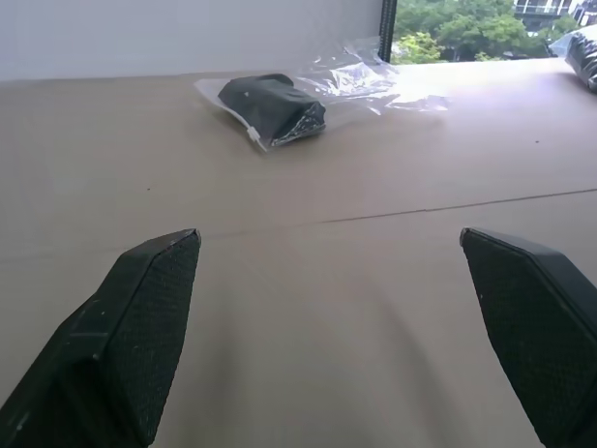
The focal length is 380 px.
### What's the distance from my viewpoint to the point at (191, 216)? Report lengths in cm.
24.2 centimeters.

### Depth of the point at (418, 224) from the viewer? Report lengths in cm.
23.9 centimeters.

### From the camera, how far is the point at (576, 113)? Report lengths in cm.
40.7 centimeters.

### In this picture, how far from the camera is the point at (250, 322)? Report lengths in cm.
17.0 centimeters.

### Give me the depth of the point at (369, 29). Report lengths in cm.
65.3 centimeters.

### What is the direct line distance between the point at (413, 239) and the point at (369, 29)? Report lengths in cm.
55.1 centimeters.

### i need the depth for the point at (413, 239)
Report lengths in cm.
22.6 centimeters.

